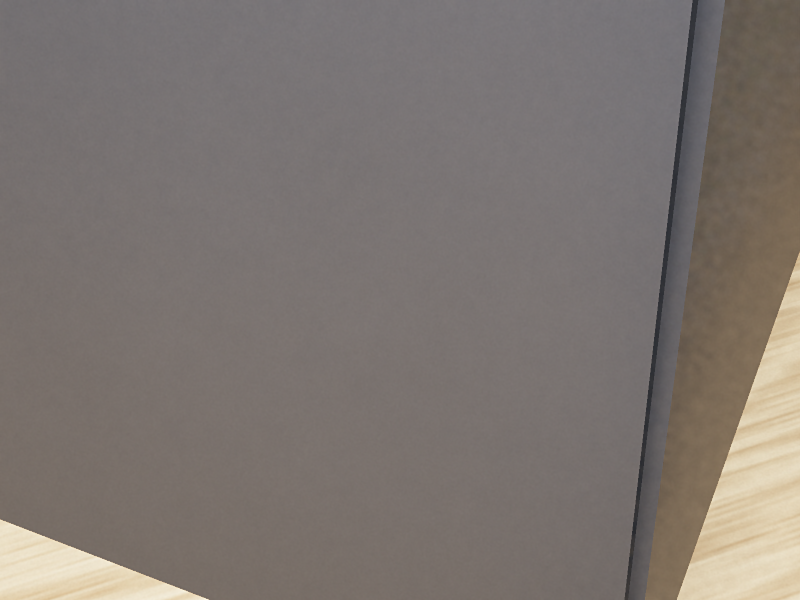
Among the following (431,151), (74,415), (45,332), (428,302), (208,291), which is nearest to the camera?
(431,151)

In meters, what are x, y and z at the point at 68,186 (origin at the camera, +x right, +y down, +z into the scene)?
(-0.064, -0.022, 0.260)

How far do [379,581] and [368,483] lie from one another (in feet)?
0.126

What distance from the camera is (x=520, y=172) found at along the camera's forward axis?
207mm

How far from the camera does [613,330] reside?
0.729ft

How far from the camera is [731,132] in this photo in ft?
0.704

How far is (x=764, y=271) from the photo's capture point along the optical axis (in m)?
0.338

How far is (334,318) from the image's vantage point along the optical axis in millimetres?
252

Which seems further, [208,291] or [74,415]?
[74,415]

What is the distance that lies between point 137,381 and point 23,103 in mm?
76

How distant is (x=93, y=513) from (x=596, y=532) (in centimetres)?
15.2

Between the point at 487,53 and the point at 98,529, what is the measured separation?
0.215 meters

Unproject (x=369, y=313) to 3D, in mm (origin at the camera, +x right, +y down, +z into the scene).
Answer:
(-6, 2, 247)

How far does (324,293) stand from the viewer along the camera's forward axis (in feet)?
0.815

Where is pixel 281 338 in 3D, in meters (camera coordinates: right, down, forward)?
(-0.023, 0.008, 0.264)

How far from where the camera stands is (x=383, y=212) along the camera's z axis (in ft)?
0.743

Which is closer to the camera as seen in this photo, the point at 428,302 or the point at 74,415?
the point at 428,302

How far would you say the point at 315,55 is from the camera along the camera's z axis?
0.208m

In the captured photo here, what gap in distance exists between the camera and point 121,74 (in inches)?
9.08

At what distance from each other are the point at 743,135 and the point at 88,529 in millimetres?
217

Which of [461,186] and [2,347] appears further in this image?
[2,347]

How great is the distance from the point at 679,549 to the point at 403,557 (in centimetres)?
7.0

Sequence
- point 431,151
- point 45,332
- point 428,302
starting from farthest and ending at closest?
point 45,332, point 428,302, point 431,151
